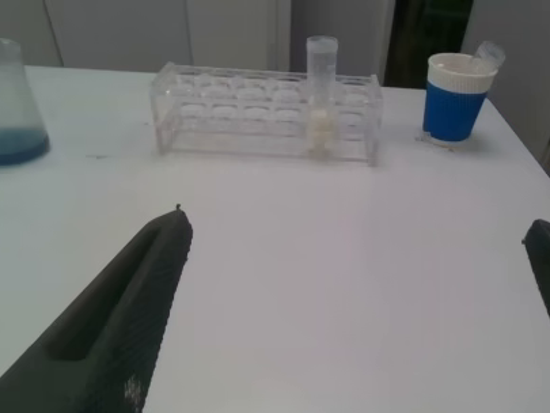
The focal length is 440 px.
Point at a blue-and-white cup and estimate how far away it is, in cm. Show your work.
Location: (458, 87)
Edges: (456, 141), (463, 54)
Span in the image = √((463 - 456)² + (141 - 54)²) = 87 px
Real span ≈ 10.3 cm
Depth = focal length × real span / span in the image = 440 × 10.3 / 87 = 52.1 cm
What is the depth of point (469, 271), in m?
0.367
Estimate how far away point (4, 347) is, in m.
0.284
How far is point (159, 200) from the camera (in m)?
0.415
